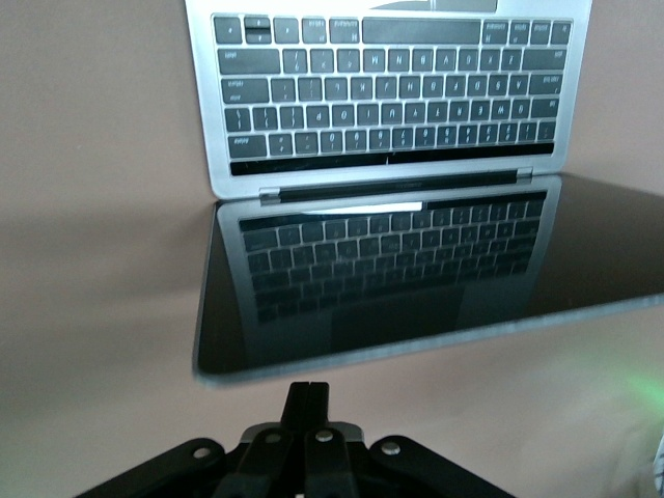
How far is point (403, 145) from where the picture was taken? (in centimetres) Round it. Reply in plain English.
Seen from the camera, point (403, 145) lies at a depth of 31 cm.
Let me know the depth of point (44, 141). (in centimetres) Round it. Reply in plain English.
The estimated depth of point (44, 141) from the camera is 26 cm.
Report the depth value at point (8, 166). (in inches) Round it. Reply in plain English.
From where the picture was taken, point (8, 166) is about 10 in away.
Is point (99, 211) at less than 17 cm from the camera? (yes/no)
No.
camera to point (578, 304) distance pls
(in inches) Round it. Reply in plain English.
Point (578, 304) has a depth from the camera of 6 in.
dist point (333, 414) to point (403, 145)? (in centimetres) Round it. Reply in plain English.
A string stretched from point (333, 414) to point (403, 145) would measure 26 cm.
